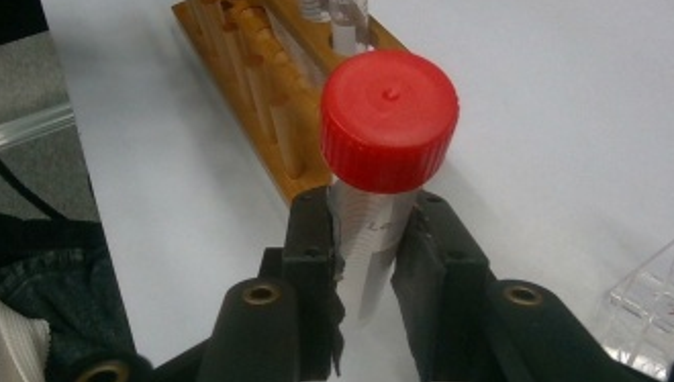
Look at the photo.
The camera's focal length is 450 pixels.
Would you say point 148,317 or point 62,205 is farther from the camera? point 62,205
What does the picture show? A robot-style gripper is holding a red-capped plastic tube over a white table, near a wooden rack.
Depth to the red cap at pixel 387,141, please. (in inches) 2.0
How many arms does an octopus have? An octopus has eight arms.
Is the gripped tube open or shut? Shut
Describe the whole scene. A black gripper holds a clear tube with a red screw cap above a white table. Behind it is a wooden rack with pegs and some clear tubes, and a clear plastic object sits at the right edge. Dark fabric and a grey floor are visible on the left.
